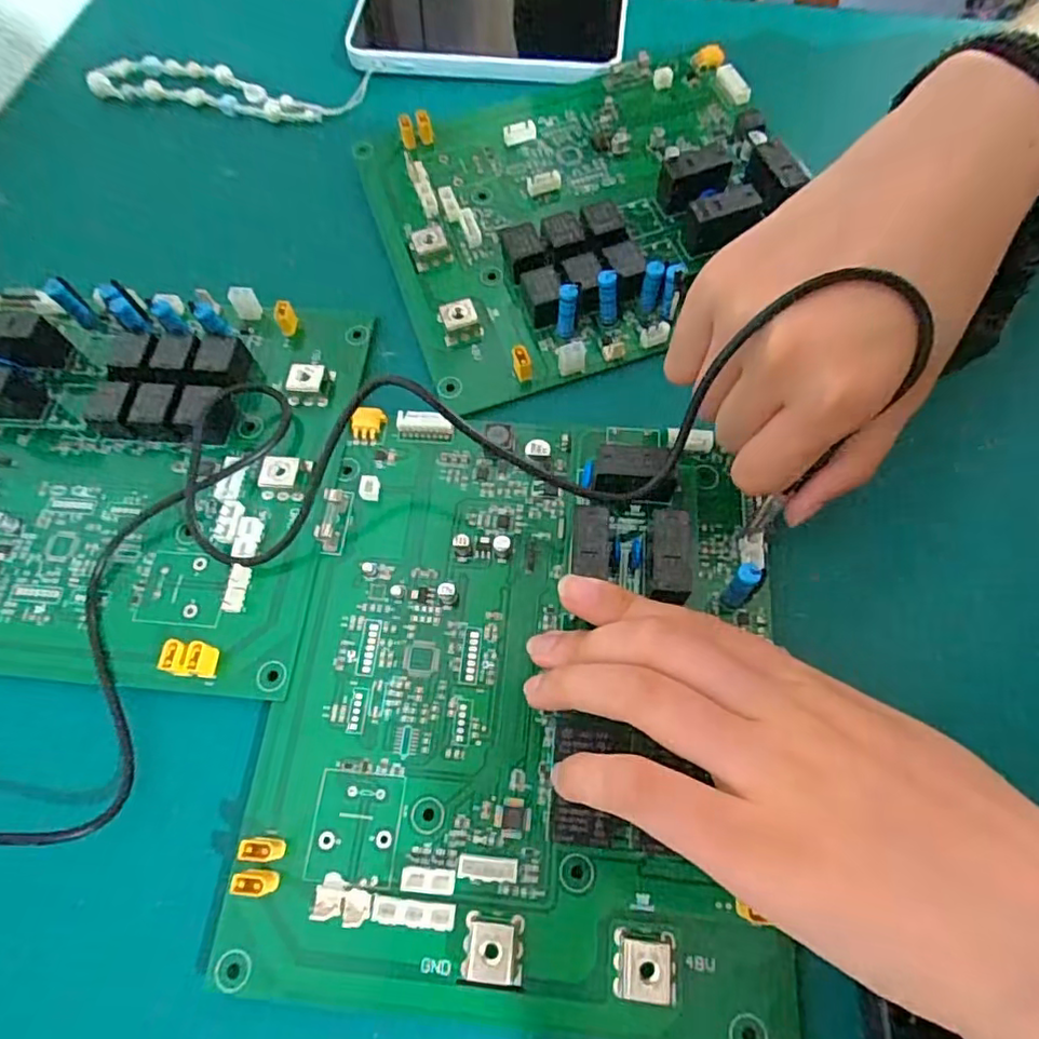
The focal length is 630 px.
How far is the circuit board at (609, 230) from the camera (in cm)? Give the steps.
Opposite edges: (402, 302), (805, 166)
Physical span ≈ 19.9 cm
Span in the image = √((805 − 402)² + (302 − 166)²) = 425 px
Depth = focal length × physical span / span in the image = 630 × 19.9 / 425 = 29.5 cm
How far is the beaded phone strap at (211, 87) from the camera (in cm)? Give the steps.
Opposite edges: (85, 81), (362, 101)
Physical span ≈ 15.7 cm
Span in the image = √((362 − 85)² + (101 − 81)²) = 278 px
Depth = focal length × physical span / span in the image = 630 × 15.7 / 278 = 35.6 cm
